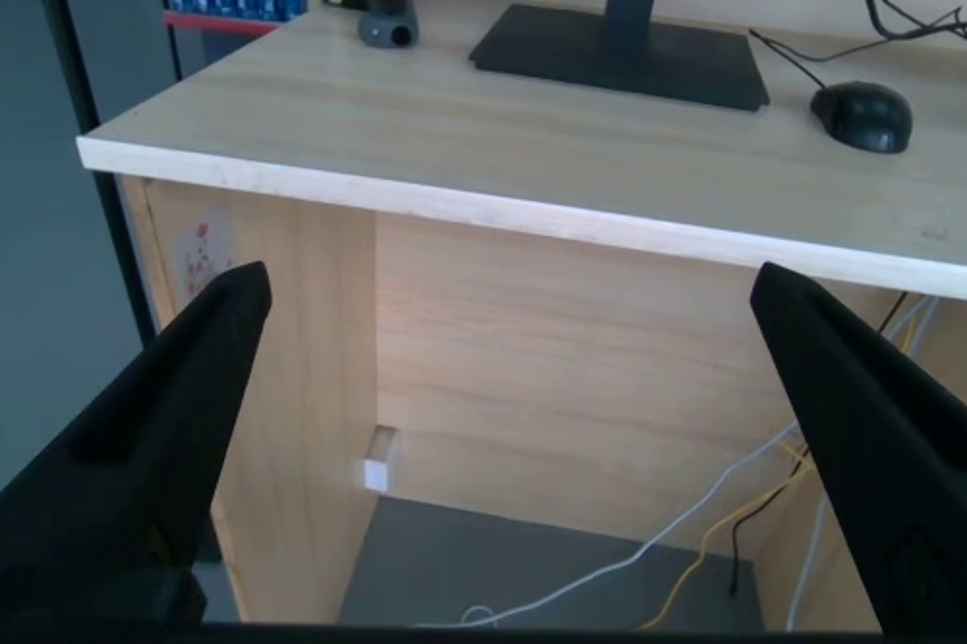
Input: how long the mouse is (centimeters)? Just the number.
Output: 7.0
